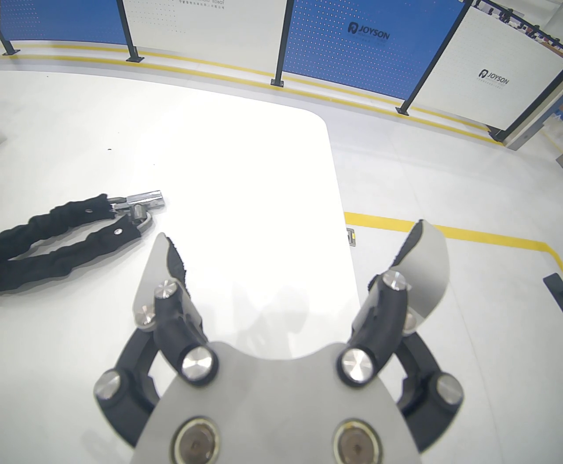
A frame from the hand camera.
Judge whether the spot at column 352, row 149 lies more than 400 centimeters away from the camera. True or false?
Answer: false
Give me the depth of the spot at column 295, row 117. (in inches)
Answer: 16 inches
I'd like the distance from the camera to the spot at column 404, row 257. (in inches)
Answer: 3 inches
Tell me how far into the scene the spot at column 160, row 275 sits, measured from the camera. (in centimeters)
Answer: 9 centimeters
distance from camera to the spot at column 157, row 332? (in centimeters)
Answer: 7 centimeters
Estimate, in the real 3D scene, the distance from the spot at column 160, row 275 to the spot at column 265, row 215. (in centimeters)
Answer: 19 centimeters
